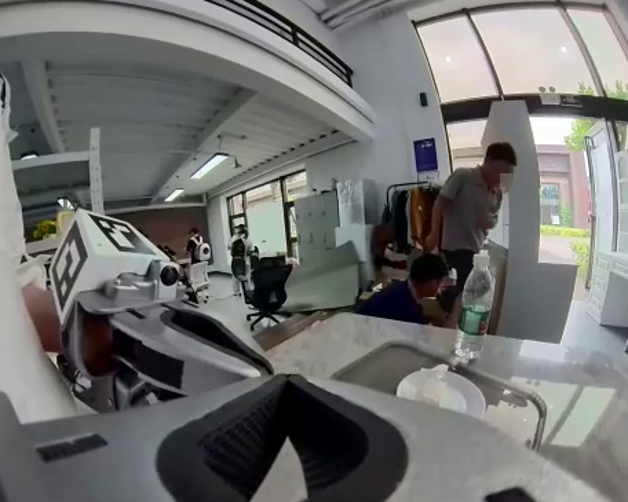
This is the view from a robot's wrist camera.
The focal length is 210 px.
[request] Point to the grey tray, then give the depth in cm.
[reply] (375, 363), 42 centimetres
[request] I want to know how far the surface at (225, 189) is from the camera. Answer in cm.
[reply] Roughly 522 centimetres.
